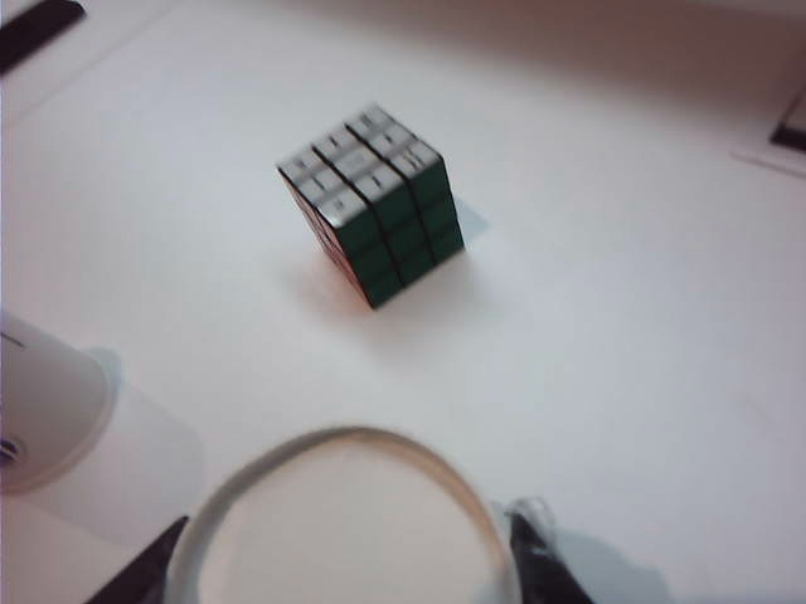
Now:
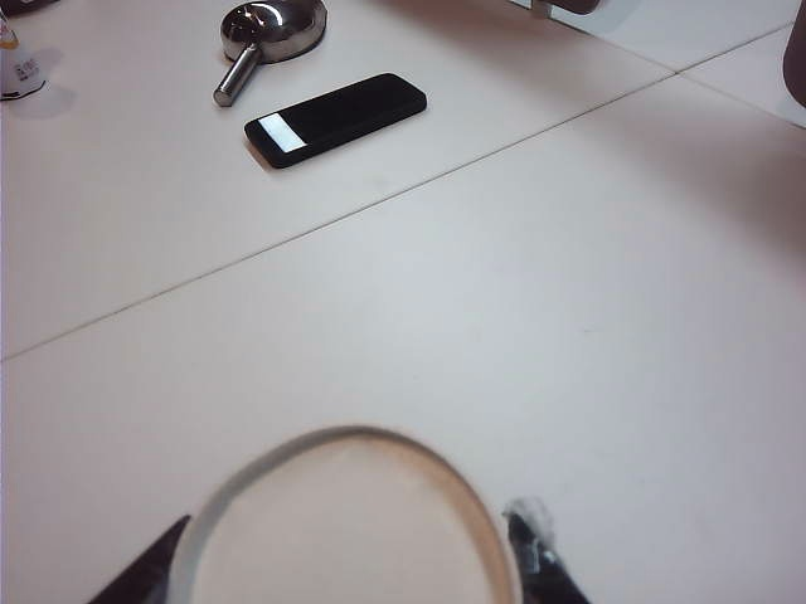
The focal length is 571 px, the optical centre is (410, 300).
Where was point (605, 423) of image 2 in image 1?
[214, 191]
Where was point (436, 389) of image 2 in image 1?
[90, 218]
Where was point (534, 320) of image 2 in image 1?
[170, 144]
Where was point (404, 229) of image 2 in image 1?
[71, 119]
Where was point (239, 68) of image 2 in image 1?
out of view
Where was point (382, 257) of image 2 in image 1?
[52, 145]
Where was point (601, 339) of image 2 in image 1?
[218, 138]
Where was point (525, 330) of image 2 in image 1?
[163, 153]
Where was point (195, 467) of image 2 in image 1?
out of view
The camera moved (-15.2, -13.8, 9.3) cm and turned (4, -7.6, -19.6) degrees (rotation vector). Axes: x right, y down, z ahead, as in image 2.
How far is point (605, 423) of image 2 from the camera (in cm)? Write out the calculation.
In image 1: (214, 191)
Lens distortion: small
Corrected for the turn = (214, 191) rotated by (-4, 7.6, 19.6) degrees = (335, 190)
Disparity in x = 335 − 605 = -270 px
Pixels from centre = 335 − 410 = -75 px
Depth = (focal length × move right − pixels from centre × move ahead) ÷ disparity = (571 × (-15.2) − (-75) × 9.3) ÷ (-270) = (-8679.2 − (-697.5)) ÷ (-270) = -7981.7 ÷ (-270) = 29.6 cm
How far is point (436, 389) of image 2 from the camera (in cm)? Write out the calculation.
In image 1: (90, 218)
Lens distortion: small
Corrected for the turn = (90, 218) rotated by (-4, 7.6, 19.6) degrees = (220, 178)
Disparity in x = 220 − 436 = -216 px
Pixels from centre = 220 − 410 = -190 px
Depth = (focal length × move right − pixels from centre × move ahead) ÷ disparity = (571 × (-15.2) − (-190) × 9.3) ÷ (-216) = (-8679.2 − (-1767)) ÷ (-216) = -6912.2 ÷ (-216) = 32.0 cm
